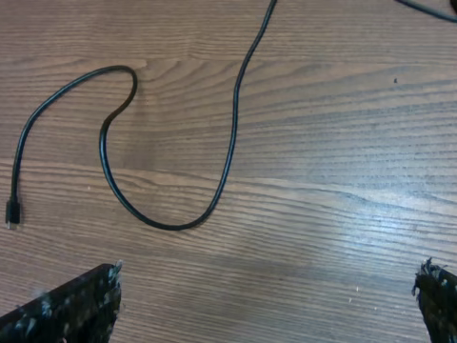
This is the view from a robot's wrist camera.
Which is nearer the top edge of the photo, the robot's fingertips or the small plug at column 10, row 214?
The small plug at column 10, row 214 is nearer the top of the photo than the robot's fingertips.
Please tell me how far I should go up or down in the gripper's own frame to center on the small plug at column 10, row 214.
Shift 99 millimeters down.
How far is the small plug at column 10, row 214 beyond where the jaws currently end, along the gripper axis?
Roughly 182 millimeters ahead of the tips.
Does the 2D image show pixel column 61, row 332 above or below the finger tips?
Pixel column 61, row 332 appears below the finger tips in the 2D image.
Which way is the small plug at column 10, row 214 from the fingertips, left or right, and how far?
Approximately 258 millimeters left.
